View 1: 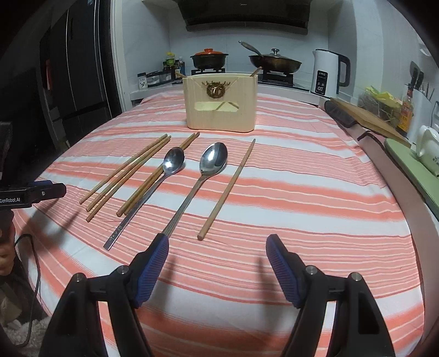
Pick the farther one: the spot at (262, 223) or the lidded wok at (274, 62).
Measured from the camera, the farther of the spot at (262, 223) and the lidded wok at (274, 62) is the lidded wok at (274, 62).
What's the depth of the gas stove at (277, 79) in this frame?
The gas stove at (277, 79) appears at a camera distance of 775 mm.
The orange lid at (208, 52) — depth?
From the viewpoint of this photo, the orange lid at (208, 52) is 782 mm away.
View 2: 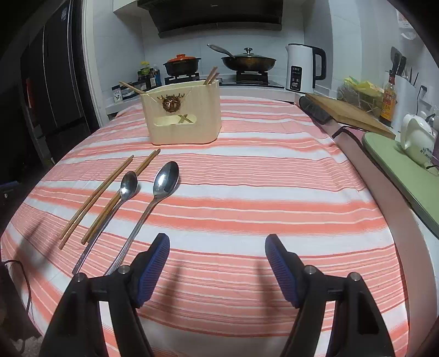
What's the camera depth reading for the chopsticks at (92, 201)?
Looking through the camera, the chopsticks at (92, 201) are about 230 mm away.
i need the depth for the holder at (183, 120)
From the viewpoint of this photo, the holder at (183, 120) is 317 mm away.
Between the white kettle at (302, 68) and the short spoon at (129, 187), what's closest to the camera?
Between the white kettle at (302, 68) and the short spoon at (129, 187), the one more in the foreground is the short spoon.
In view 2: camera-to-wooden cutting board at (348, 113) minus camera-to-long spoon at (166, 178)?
Seen from the camera, the wooden cutting board at (348, 113) lies further off than the long spoon at (166, 178) by about 76 mm.
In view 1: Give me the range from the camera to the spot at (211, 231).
The range from the camera to the spot at (211, 231) is 169 mm.
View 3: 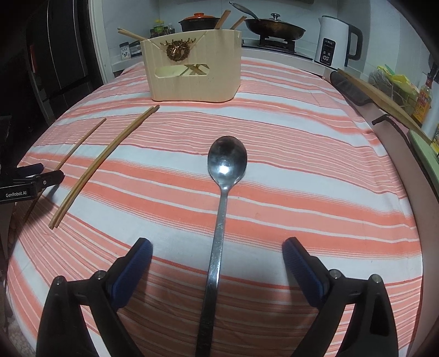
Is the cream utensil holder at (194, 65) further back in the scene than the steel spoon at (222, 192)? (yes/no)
yes
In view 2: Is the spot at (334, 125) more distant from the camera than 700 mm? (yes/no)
no
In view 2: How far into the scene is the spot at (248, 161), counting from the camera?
The camera is separated from the spot at (248, 161) by 282 mm.
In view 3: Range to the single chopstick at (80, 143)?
The single chopstick at (80, 143) is at a depth of 207 mm.
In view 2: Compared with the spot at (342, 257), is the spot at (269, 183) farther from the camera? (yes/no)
yes
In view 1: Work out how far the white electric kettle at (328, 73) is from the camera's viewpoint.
The z-distance from the camera to the white electric kettle at (328, 73) is 487 mm.
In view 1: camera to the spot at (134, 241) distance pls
The spot at (134, 241) lies at roughly 158 mm from the camera.
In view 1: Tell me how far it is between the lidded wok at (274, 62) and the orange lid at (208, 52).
The direct distance between the lidded wok at (274, 62) and the orange lid at (208, 52) works out to 410 mm.
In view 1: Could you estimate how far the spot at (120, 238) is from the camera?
Seen from the camera, the spot at (120, 238) lies at a depth of 160 mm.
